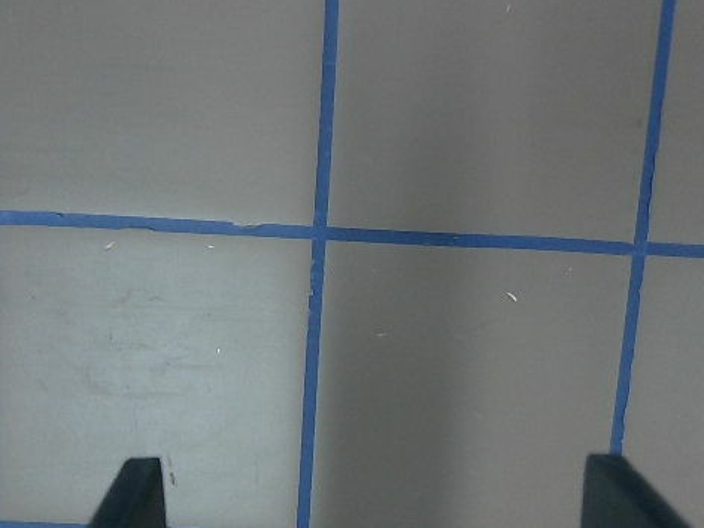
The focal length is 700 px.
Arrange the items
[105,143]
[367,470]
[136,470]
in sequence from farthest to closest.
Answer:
[367,470] > [105,143] > [136,470]

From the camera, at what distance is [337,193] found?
0.52m

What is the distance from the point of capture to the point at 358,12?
505 mm

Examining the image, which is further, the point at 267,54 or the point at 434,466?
the point at 434,466

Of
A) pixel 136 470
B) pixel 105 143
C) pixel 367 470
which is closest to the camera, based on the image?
pixel 136 470

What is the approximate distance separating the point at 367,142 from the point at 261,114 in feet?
0.26

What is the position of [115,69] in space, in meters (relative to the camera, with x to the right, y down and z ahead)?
(-0.168, -0.138, 0.496)

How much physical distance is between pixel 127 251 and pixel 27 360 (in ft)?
0.37

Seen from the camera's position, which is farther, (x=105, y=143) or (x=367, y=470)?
(x=367, y=470)

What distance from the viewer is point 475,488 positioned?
1.782ft

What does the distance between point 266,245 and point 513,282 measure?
18.8 cm

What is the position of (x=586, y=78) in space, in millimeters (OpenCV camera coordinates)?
(170, -134, 521)

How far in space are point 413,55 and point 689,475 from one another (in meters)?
0.39

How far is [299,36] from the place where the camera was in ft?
1.65

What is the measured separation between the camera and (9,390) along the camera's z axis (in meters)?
0.51

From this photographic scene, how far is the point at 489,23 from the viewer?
1.680 ft

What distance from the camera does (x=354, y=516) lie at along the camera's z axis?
53.8 centimetres

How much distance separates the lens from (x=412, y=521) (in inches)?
21.33

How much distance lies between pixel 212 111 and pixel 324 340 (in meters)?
0.19

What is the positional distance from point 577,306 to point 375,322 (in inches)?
6.08

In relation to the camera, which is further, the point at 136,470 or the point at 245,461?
the point at 245,461

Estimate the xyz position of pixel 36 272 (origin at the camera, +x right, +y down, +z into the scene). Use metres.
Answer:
(-0.232, 0.006, 0.505)

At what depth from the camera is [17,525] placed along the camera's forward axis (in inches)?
20.49
